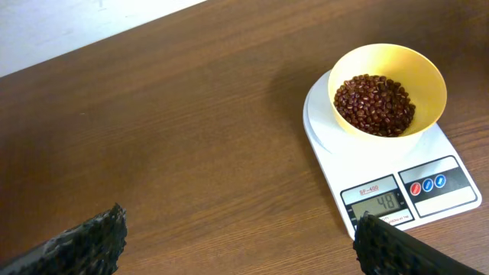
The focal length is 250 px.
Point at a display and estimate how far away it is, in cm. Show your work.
Location: (380, 205)
Opposite edges: (354, 214), (396, 199)
Size in pixels = √((396 - 354)² + (214 - 199)²) = 45 px
Physical size ≈ 5.1 cm
Depth = focal length × physical size / size in pixels = 250 × 5.1 / 45 = 28.3 cm
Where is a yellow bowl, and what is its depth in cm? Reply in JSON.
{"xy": [390, 60], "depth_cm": 29.9}
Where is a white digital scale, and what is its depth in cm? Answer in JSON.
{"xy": [408, 183], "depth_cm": 29.1}
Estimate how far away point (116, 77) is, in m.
0.46
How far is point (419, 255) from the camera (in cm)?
6.5
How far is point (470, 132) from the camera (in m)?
0.32
